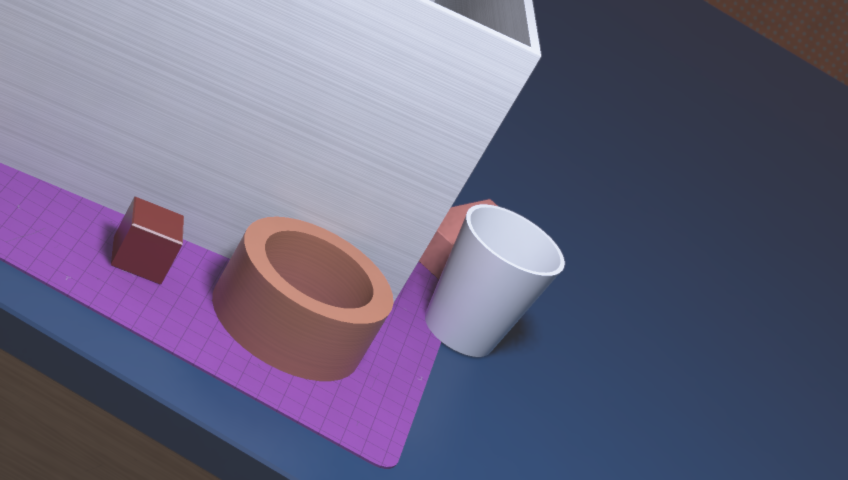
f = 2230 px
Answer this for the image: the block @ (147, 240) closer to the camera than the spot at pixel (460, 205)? yes
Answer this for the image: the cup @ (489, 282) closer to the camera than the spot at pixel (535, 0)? yes
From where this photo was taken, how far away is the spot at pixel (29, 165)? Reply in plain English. Roughly 1.42 metres.
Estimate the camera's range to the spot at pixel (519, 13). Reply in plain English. The spot at pixel (519, 13) sits about 1.45 metres away.
